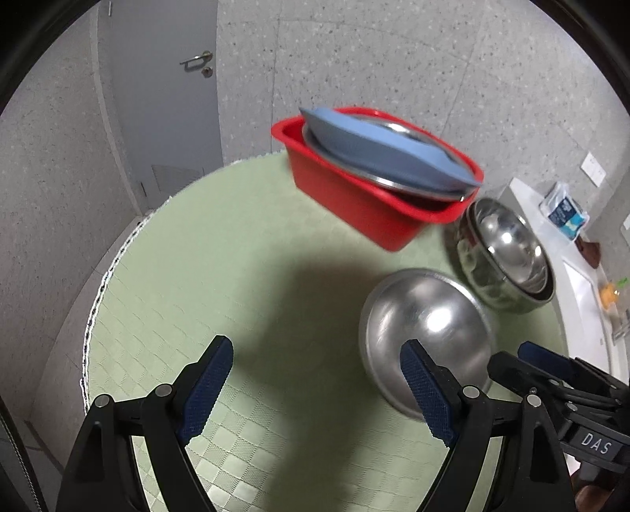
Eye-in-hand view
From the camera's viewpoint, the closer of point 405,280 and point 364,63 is point 405,280.
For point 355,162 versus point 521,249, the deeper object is point 521,249.
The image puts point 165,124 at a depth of 91.1cm.
